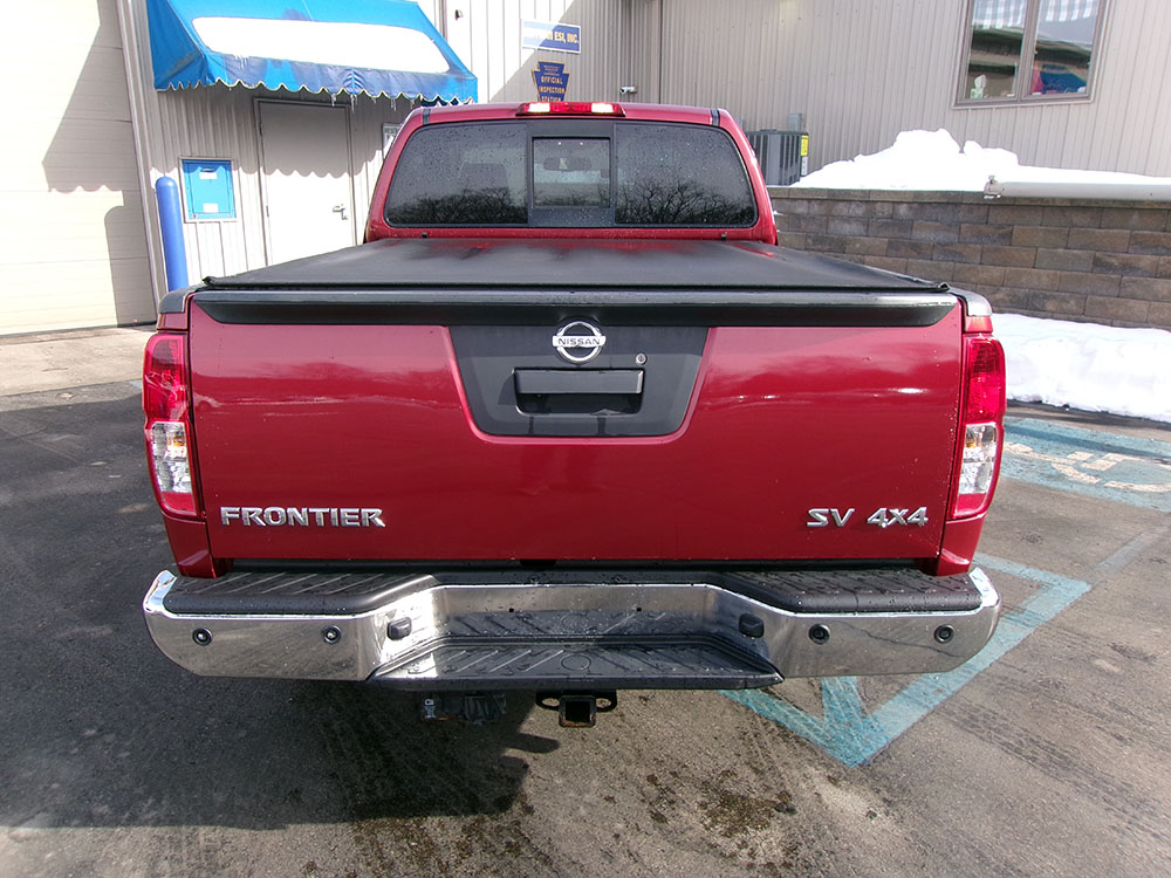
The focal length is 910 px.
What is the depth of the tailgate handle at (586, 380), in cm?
188.6
